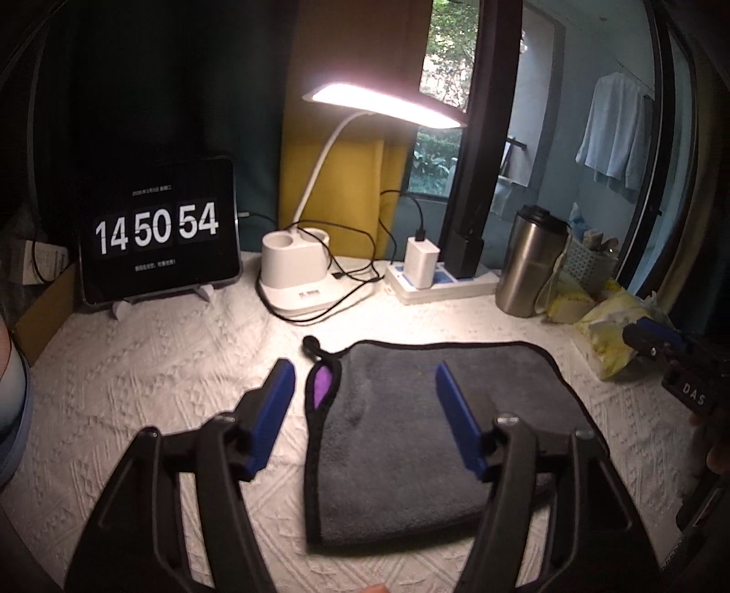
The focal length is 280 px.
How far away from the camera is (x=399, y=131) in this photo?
31.4 cm

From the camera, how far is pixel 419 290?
0.38 metres

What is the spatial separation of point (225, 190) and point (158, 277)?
14.9 centimetres

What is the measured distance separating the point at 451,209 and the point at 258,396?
1.876 feet

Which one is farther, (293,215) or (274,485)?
(293,215)

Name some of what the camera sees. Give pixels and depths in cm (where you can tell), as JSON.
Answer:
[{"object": "tablet clock", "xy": [160, 233], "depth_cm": 29.3}, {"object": "dark grey towel", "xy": [411, 424], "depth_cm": 21.7}, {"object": "power strip", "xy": [438, 278], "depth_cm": 40.5}, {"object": "lit desk lamp", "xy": [301, 269], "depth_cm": 35.5}, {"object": "purple underside", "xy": [323, 383]}]

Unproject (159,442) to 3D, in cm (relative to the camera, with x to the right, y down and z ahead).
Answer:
(-6.2, 4.5, 6.0)

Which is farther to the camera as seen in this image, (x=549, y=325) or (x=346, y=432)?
(x=549, y=325)

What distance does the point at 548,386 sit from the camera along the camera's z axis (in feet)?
0.85

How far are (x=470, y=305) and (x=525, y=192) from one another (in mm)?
2056

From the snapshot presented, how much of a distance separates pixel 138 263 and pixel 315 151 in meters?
0.28

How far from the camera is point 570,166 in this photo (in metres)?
1.71

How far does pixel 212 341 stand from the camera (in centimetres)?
27.3

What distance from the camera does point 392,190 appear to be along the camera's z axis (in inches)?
14.32

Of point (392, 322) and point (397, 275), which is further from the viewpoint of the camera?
point (397, 275)

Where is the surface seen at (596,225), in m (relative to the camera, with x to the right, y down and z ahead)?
(1.969, -0.590, 1.679)

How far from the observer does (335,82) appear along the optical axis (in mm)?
133

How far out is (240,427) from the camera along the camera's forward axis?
2.84 inches
